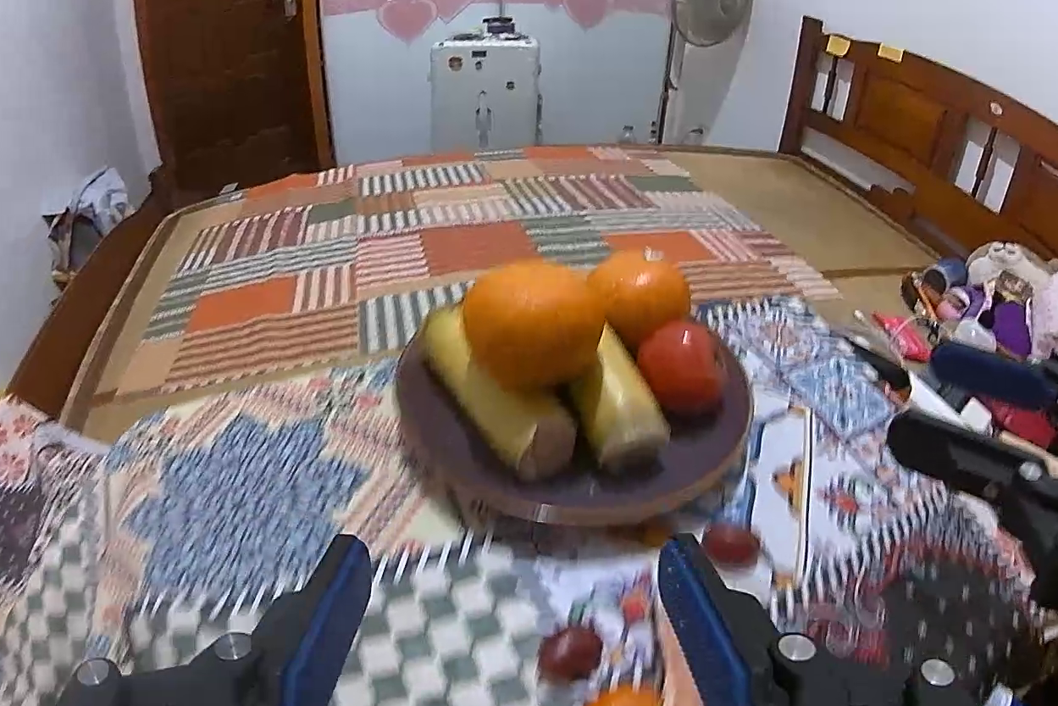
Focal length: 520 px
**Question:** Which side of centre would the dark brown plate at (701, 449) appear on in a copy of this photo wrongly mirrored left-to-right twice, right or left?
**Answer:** right

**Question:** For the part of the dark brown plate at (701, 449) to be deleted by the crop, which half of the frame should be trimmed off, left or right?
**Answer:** right

